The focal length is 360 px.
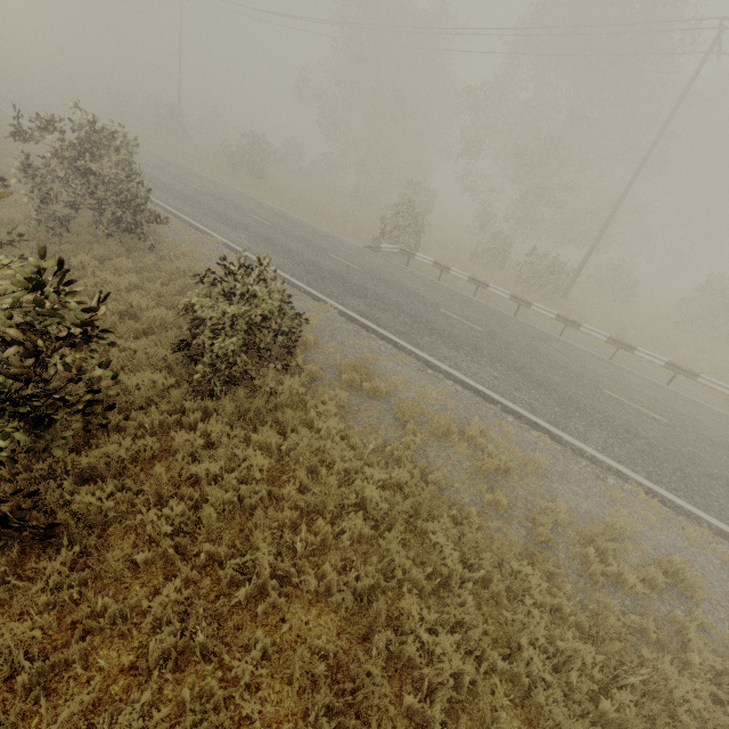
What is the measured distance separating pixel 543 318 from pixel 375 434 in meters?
13.2

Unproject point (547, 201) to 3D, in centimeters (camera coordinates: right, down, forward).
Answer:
(1104, -987, 2202)

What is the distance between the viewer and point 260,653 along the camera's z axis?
3822mm

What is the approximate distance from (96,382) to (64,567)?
7.08 feet

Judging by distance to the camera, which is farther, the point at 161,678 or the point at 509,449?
the point at 509,449

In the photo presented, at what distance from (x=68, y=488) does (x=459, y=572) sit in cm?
531

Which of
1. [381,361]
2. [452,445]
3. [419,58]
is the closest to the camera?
[452,445]

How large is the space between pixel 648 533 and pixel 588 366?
22.8 ft

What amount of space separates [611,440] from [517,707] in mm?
6657

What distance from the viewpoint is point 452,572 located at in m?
5.16

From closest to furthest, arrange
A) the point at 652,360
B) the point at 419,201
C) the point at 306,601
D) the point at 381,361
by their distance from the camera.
the point at 306,601 → the point at 381,361 → the point at 652,360 → the point at 419,201

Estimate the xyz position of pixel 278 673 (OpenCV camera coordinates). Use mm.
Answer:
(-920, 3308, 3898)

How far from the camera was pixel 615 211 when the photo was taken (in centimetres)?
1788

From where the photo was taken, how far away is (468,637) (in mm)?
4531

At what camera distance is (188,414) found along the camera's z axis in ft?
21.5

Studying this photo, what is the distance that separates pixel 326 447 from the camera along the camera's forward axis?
648 centimetres

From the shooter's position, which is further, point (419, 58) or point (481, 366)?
point (419, 58)

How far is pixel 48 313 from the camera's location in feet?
11.1

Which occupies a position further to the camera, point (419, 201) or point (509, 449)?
point (419, 201)

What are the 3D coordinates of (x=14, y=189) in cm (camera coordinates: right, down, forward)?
(-1292, -645, 1345)

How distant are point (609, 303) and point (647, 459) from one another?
701 inches

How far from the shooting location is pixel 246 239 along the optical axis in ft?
49.8

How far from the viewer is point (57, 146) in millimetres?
9953
